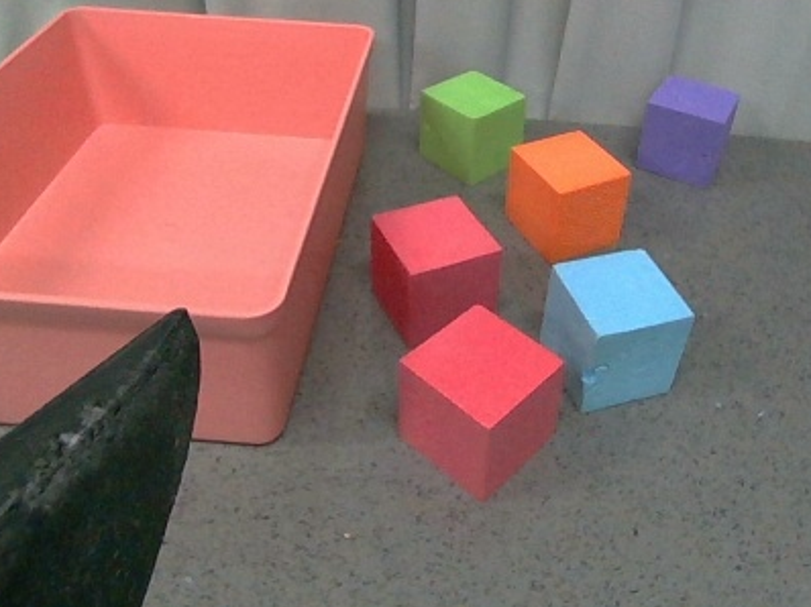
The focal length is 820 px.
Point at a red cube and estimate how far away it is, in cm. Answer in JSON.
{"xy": [479, 383], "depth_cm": 38.6}
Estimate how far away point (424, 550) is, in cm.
37.6
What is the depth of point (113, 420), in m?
0.077
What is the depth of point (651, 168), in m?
0.672
